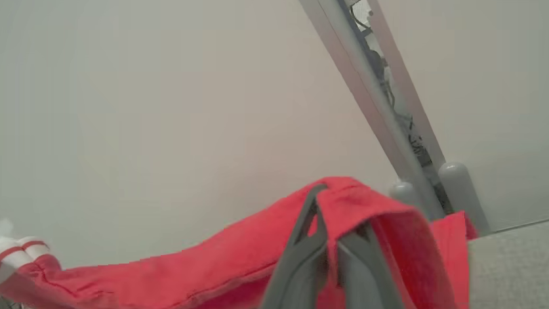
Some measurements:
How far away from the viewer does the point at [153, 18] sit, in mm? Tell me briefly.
Relative to the camera, the point at [153, 18] sits at a depth of 425 millimetres.
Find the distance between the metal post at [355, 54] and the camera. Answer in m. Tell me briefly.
From the lens, the metal post at [355, 54] is about 0.363 metres away.
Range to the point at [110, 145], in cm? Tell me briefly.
The z-distance from the camera to the point at [110, 145] is 56.4 centimetres.
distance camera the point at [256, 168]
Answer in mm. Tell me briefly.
The point at [256, 168] lies at roughly 492 millimetres from the camera.
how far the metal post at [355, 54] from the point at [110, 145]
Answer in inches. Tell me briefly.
The metal post at [355, 54] and the point at [110, 145] are 16.4 inches apart.
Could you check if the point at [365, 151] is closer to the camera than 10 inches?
no
